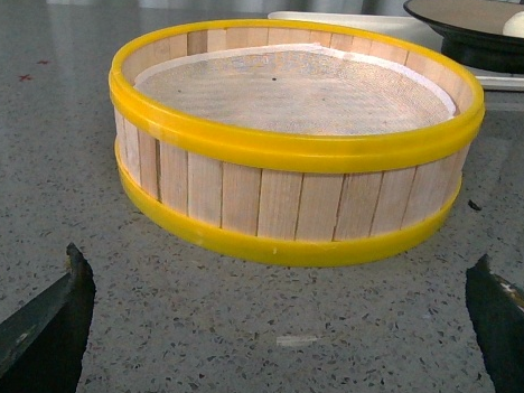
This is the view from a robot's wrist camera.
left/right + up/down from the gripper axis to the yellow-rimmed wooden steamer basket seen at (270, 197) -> 0.6 cm to the right, then 3.1 cm down.
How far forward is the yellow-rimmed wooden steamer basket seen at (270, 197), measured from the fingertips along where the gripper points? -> 8.9 cm.
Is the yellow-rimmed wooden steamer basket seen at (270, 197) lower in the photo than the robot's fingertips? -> No.
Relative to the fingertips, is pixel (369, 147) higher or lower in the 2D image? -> Higher.
